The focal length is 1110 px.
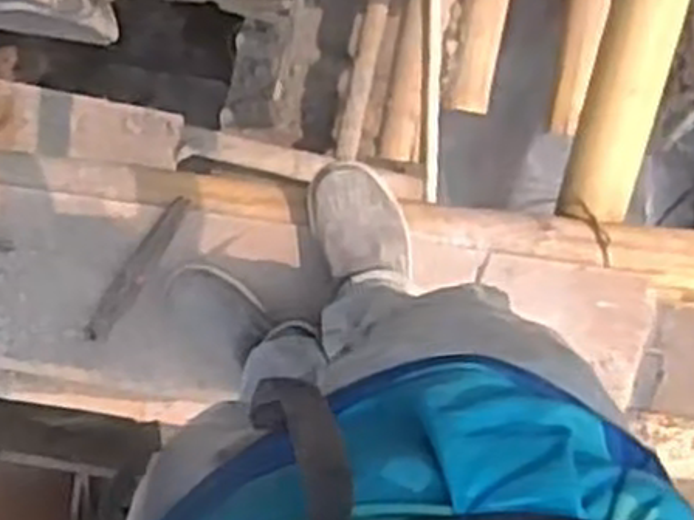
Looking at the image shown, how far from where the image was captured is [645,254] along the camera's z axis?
145.2 centimetres

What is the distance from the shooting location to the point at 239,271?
139.5 cm

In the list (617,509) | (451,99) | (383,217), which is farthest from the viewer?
(451,99)

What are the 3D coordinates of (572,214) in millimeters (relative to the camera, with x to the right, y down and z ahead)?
(287, -58, 1506)

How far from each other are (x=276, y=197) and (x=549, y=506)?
0.96 meters

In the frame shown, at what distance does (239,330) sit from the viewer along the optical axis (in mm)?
1407

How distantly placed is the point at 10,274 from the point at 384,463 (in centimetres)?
100.4

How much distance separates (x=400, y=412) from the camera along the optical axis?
0.53m

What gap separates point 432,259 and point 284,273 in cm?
18.2

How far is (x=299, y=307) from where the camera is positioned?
1399 mm

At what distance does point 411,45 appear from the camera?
2554mm

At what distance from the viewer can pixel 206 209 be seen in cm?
138.9

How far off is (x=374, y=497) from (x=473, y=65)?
216.9 centimetres

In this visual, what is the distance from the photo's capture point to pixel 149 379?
1.43 m

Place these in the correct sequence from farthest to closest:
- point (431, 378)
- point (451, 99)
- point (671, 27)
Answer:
point (451, 99) > point (671, 27) > point (431, 378)

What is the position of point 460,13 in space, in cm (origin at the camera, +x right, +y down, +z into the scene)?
(24.1, -53.8, 251.6)

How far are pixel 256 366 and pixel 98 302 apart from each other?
23.6cm

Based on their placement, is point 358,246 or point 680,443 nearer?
point 358,246

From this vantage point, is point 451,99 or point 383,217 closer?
point 383,217

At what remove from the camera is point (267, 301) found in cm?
139.9

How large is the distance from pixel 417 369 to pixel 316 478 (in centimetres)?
10.6

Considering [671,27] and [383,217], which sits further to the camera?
[671,27]

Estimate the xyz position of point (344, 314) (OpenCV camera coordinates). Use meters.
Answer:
(-0.004, 0.063, 1.291)
